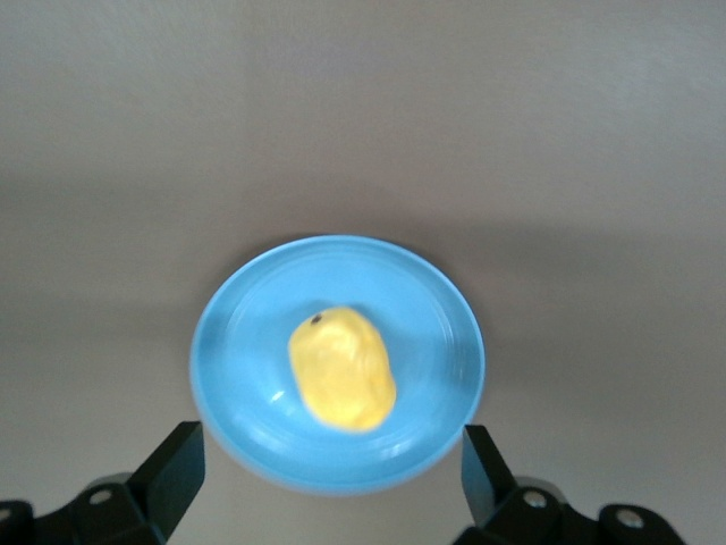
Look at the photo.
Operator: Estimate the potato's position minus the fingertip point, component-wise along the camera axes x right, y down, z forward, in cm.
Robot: -0.4, -0.4, 9.8
